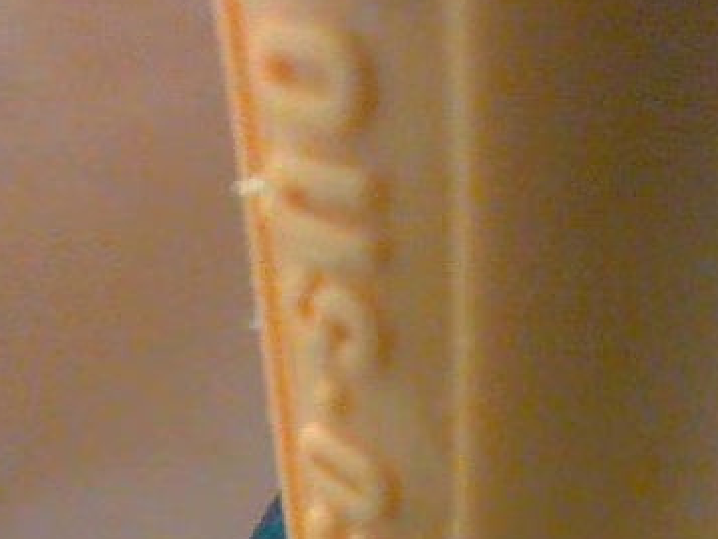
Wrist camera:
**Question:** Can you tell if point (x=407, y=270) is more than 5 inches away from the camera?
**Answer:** Nope

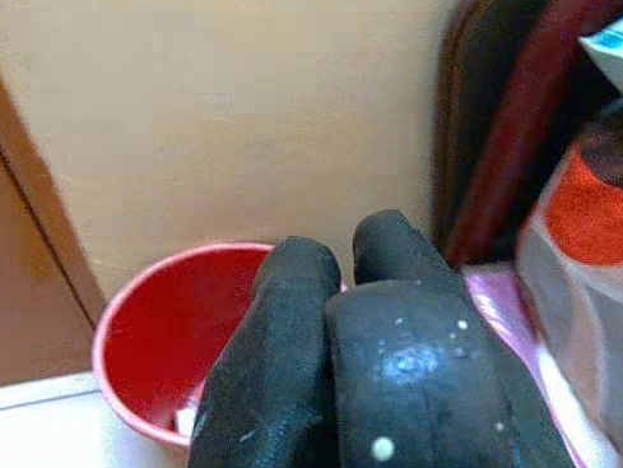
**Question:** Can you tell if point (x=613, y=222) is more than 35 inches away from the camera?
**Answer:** Nope

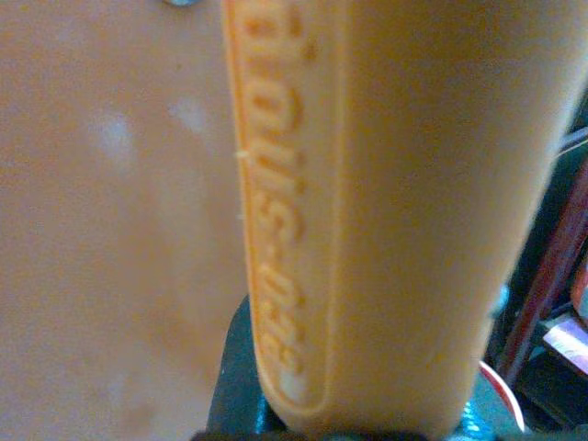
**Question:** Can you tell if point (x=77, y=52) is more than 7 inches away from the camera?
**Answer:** Yep

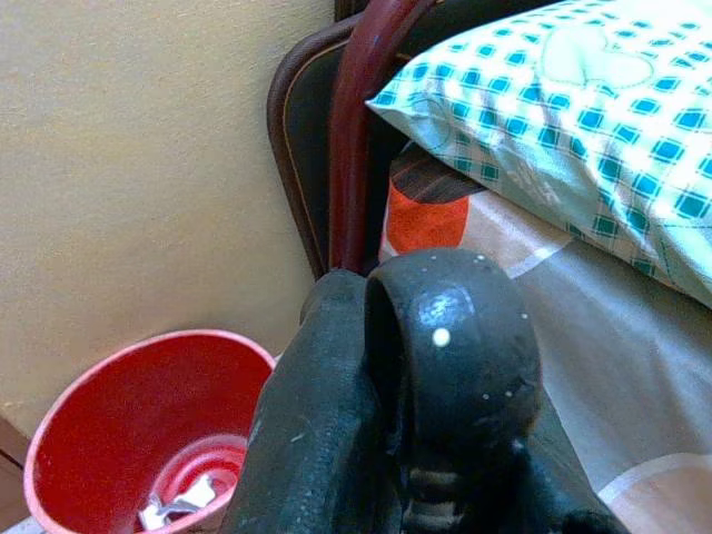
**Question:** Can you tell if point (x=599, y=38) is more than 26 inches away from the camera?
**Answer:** Nope

